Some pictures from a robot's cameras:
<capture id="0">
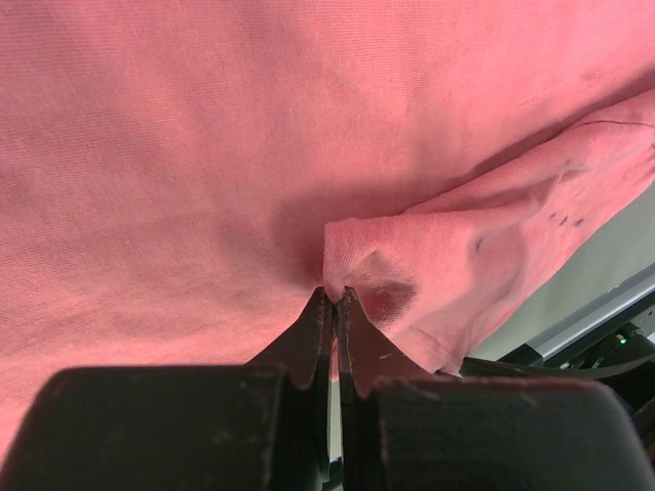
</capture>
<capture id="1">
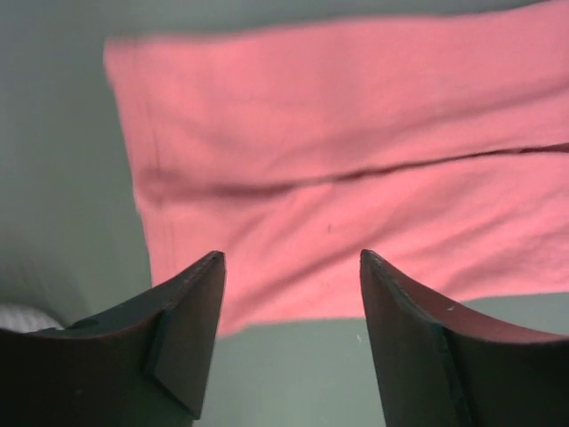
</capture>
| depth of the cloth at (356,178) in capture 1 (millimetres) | 274 |
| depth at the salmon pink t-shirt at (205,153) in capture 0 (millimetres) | 110 |
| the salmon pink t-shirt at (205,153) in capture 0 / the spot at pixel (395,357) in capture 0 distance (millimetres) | 74 |
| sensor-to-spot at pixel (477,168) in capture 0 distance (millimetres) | 165 |
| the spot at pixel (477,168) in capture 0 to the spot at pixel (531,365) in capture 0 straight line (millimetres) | 233 |
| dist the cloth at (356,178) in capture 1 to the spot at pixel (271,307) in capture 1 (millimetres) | 131 |
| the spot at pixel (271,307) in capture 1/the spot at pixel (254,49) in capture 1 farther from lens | spot at pixel (271,307) in capture 1 |
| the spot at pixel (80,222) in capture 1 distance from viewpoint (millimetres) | 296 |
